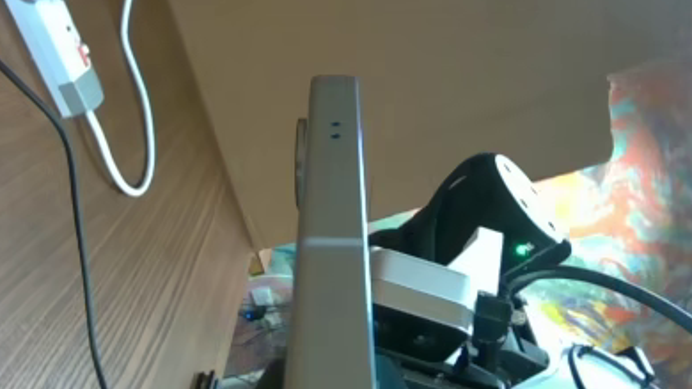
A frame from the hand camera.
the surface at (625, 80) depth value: 2.48 metres
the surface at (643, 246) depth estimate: 2.83 metres
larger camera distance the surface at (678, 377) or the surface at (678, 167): the surface at (678, 377)
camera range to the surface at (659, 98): 2.52 metres
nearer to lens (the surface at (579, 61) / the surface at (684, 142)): the surface at (579, 61)
